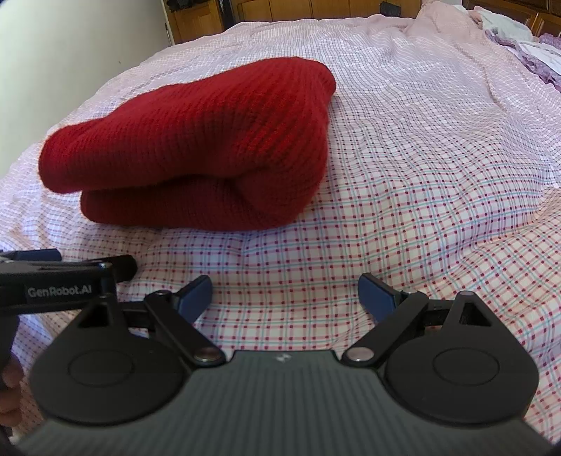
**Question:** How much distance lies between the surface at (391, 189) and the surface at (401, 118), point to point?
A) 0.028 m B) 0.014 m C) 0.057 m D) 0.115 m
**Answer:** D) 0.115 m

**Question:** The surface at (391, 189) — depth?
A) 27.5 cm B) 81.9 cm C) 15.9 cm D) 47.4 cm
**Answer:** C) 15.9 cm

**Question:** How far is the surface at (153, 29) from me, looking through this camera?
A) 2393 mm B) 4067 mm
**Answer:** A) 2393 mm

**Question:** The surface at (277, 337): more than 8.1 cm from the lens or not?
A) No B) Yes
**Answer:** B) Yes

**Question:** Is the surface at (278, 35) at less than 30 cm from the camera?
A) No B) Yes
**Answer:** A) No

